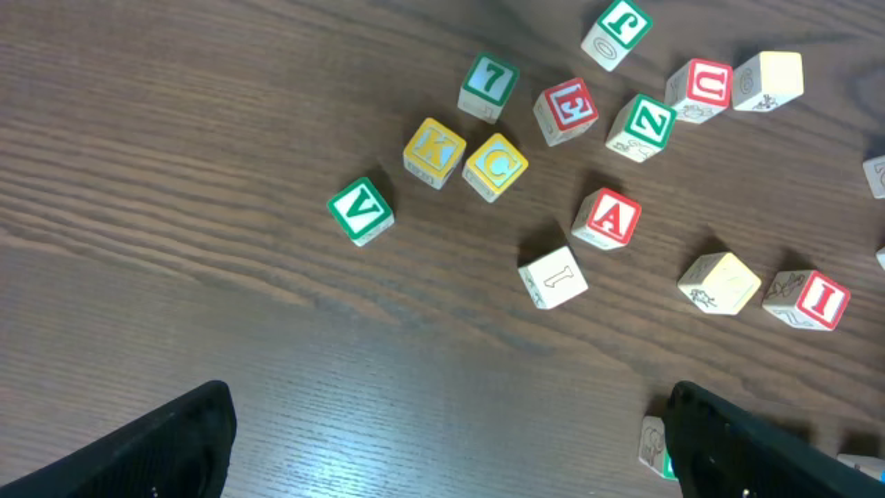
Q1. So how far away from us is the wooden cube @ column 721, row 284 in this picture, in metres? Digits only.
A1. 0.285

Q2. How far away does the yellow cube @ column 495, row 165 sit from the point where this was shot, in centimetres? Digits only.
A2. 28.3

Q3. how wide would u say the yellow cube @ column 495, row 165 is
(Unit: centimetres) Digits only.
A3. 3.6

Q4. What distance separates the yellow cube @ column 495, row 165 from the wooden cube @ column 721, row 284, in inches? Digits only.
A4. 6.4

